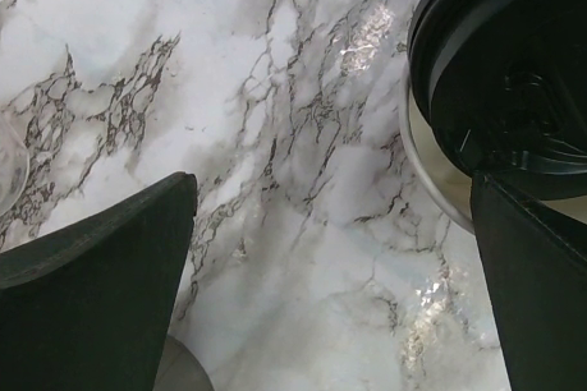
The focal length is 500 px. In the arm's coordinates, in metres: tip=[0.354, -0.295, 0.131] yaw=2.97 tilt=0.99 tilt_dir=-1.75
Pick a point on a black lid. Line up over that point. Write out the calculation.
Black lid: pixel (583, 46)
Spot straight below the gripper: (336, 182)
Gap right in the image ≈ 0.059 m
Gap up in the image ≈ 0.033 m
Image right, in the arm's axes = (cos(yaw), sin(yaw)) = (cos(2.97), sin(2.97)) = (-0.985, 0.171)
Image up, in the arm's axes = (-sin(yaw), cos(yaw)) = (-0.171, -0.985)
Move = gap right × image right + gap up × image up = 0.059 × (-0.985, 0.171) + 0.033 × (-0.171, -0.985) = (-0.064, -0.022) m
New position = tip + move = (0.354, -0.295) + (-0.064, -0.022) = (0.290, -0.317) m
Length of the move = √((-0.064)² + (-0.022)²) = 0.068 m
Lined up before the move (within 0.02 m)? 0.068 ≥ 0.02, so no
